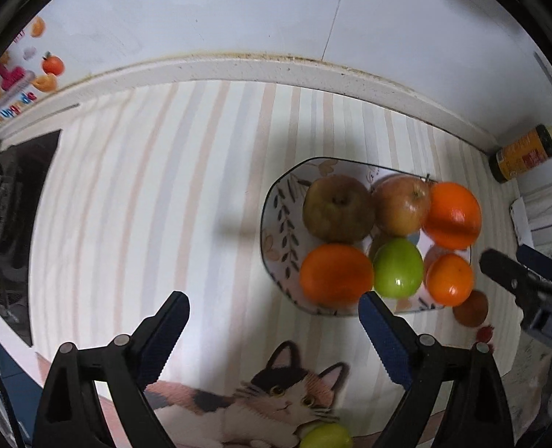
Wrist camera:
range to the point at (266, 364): 20.3 cm
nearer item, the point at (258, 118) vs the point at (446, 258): the point at (446, 258)
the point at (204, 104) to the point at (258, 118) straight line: 7.9 cm
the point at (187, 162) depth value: 24.2 cm
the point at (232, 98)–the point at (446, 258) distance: 32.8 cm
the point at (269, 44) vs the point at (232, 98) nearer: the point at (269, 44)
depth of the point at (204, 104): 26.0 cm
